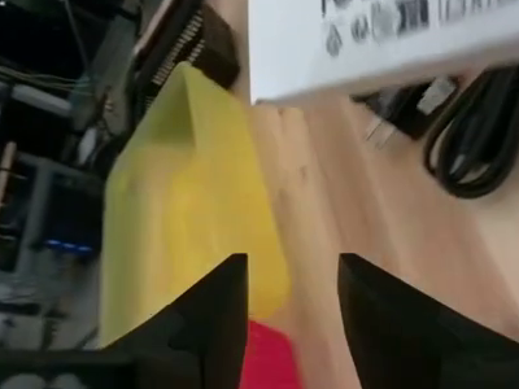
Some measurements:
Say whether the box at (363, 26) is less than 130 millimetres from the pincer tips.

Yes

